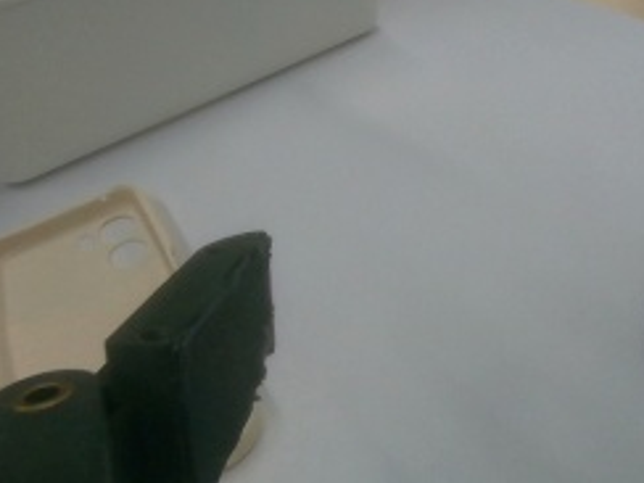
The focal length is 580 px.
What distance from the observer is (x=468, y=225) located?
25.6cm

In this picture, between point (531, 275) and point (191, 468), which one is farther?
point (531, 275)

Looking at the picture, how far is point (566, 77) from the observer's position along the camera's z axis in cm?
32.5

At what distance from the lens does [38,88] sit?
1.022 ft

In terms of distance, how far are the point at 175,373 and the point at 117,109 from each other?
30.0 cm

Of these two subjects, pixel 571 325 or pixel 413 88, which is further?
pixel 413 88

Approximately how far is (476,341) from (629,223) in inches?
3.69

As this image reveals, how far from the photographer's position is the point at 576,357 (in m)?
0.199

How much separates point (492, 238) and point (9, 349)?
0.680ft

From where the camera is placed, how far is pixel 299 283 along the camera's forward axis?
25.2 centimetres

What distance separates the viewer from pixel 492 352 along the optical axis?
0.209m

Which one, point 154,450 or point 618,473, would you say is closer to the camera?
point 154,450

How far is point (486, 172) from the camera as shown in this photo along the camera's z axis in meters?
0.279

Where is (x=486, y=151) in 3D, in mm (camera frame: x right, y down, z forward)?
(87, -47, 291)

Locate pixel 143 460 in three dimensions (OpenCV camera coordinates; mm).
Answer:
(-20, 26, 71)

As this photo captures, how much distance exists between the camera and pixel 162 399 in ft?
0.226

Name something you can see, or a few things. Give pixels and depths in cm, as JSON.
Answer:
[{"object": "bin", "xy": [120, 32], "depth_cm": 31.4}, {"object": "beige case", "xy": [51, 296], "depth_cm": 27.5}]

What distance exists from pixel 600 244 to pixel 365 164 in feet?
0.410
